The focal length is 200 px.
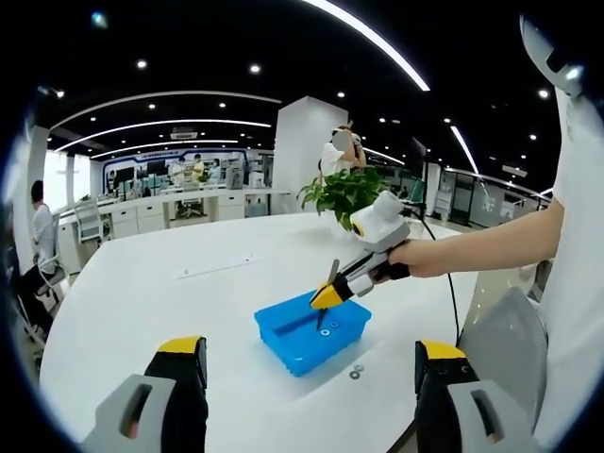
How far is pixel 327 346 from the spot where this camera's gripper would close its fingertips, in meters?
0.165

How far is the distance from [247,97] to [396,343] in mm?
4039

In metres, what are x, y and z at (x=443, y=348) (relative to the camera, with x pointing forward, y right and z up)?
(0.079, 0.069, -0.056)

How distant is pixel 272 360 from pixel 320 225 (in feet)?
2.840

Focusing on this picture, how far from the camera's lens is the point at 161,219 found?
1.881 metres

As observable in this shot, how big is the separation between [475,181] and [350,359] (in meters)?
5.917

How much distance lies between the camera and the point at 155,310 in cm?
31.1

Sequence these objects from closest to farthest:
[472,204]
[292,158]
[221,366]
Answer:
[221,366]
[292,158]
[472,204]

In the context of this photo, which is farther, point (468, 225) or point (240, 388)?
point (468, 225)

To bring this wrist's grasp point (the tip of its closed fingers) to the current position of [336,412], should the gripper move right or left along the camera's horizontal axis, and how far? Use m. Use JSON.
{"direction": "right", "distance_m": 0.026}

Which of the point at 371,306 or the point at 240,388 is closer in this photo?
the point at 240,388

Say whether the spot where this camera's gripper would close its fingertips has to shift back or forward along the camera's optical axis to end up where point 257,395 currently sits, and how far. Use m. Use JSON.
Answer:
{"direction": "forward", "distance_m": 0.087}

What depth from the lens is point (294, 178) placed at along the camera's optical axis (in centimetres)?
297.0

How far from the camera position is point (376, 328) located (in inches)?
13.87

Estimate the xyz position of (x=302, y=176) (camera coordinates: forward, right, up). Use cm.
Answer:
(287.6, -16.3, 99.8)

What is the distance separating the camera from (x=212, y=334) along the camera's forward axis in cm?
29.7

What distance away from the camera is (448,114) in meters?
2.335

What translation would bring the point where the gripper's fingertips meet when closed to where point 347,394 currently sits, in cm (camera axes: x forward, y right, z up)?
(10.1, 4.4, -15.0)

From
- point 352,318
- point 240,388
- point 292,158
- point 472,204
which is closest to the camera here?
point 240,388

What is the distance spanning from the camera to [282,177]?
10.593 ft

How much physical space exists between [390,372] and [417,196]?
1918mm

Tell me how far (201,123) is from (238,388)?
17.986ft

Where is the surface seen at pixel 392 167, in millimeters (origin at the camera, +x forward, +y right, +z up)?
(4635, 2047, 1974)

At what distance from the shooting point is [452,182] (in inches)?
173.52

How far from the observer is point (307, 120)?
2615 mm

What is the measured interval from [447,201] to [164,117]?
747.6 centimetres

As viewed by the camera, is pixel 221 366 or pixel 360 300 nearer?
pixel 221 366
